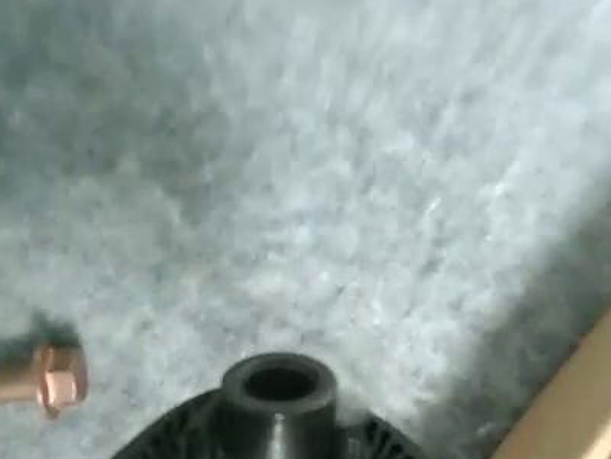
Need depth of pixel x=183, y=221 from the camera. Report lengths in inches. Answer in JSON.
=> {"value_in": 7.4}
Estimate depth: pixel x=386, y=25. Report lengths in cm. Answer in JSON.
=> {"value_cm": 20.0}
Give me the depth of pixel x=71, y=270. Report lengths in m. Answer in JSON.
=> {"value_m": 0.182}
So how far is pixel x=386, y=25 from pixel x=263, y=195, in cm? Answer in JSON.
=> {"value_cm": 6.0}
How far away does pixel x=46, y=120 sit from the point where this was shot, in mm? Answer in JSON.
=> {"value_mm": 184}
